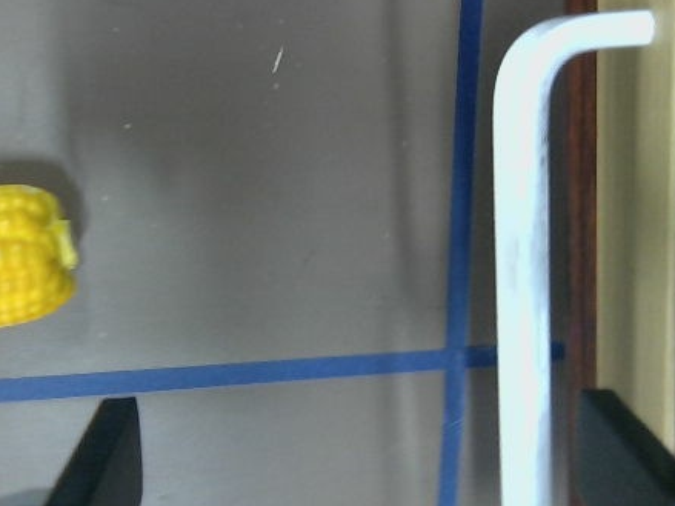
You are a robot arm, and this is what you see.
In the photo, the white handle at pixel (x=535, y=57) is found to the right of the gripper.
